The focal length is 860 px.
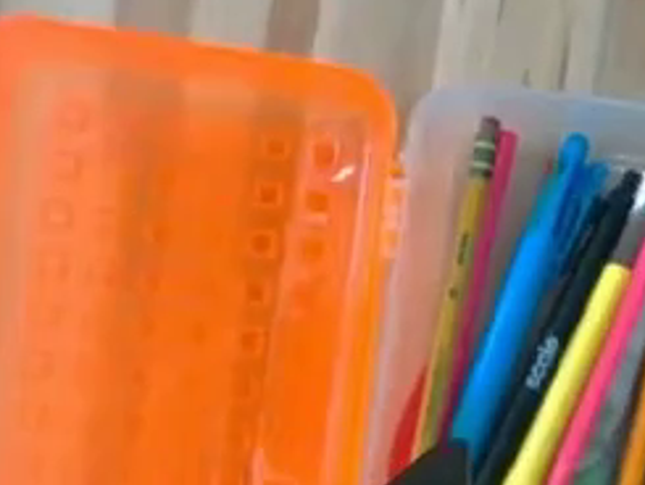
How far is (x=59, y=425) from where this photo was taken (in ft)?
0.986

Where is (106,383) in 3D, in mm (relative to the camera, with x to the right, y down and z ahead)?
(-70, 48, 301)

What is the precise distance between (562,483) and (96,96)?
0.656 feet

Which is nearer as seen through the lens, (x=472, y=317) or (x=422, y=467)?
(x=422, y=467)

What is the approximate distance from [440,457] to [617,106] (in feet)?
0.699

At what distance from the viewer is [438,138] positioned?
29.1 cm

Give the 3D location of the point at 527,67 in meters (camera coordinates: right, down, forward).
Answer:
(0.072, -0.061, 0.297)

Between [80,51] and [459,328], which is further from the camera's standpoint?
[80,51]

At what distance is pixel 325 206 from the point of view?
0.301 m

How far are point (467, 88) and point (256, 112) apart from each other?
0.072m

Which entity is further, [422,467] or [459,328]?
[459,328]

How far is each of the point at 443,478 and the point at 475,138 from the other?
0.697 feet

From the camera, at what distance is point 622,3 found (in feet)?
0.964

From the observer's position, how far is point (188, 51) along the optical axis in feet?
1.016

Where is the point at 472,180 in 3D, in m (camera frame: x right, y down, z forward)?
(0.050, -0.021, 0.283)

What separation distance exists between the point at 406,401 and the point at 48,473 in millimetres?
121

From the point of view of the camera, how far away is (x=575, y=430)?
26.0 centimetres

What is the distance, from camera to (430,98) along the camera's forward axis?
0.953ft

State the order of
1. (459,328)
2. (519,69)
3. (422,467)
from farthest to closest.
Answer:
(519,69) → (459,328) → (422,467)

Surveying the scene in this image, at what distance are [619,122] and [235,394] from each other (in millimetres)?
159

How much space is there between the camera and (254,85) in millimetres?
307

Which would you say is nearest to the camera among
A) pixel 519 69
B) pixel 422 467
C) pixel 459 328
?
pixel 422 467

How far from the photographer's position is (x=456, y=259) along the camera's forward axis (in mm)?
279
